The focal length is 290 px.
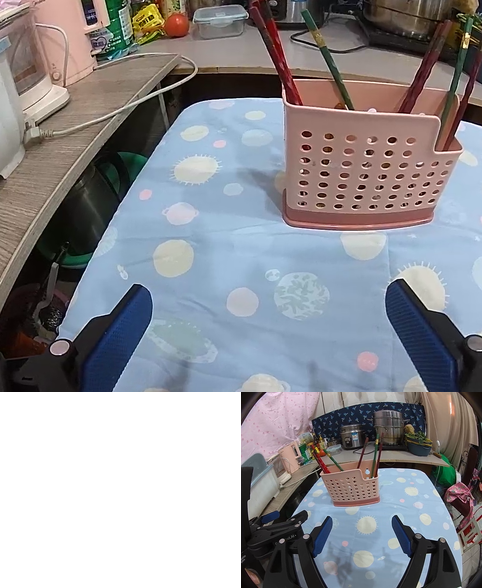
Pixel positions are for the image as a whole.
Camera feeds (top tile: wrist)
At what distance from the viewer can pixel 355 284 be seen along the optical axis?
0.864ft

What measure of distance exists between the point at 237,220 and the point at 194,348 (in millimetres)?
151

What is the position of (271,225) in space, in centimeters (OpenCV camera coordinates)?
(3.4, 3.3, 32.6)

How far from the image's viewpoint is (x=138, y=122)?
2.196ft

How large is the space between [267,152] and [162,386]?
1.075 feet

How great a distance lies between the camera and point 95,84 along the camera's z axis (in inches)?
20.29

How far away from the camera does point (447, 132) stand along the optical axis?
0.828ft

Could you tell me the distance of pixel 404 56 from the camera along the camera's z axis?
0.634 meters

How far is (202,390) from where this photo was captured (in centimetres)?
20.8

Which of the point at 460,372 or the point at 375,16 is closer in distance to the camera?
the point at 460,372

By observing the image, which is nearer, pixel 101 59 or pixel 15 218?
pixel 15 218

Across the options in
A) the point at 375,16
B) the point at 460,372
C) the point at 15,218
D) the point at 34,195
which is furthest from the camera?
the point at 375,16

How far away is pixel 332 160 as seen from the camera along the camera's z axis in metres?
0.254

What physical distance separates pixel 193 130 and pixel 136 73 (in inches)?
7.49

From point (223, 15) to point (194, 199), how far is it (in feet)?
1.935

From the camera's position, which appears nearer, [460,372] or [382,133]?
[460,372]

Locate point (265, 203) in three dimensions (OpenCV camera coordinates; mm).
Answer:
(29, 9, 350)

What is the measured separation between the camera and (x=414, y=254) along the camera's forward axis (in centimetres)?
27.3

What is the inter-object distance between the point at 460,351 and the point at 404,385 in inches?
7.56

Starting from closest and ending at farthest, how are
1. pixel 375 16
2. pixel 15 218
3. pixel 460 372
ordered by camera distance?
pixel 460 372 < pixel 15 218 < pixel 375 16

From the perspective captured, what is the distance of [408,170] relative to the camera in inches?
9.79

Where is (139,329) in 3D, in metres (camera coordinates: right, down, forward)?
(-0.040, 0.050, 0.099)

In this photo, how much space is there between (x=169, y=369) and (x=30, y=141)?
378 millimetres
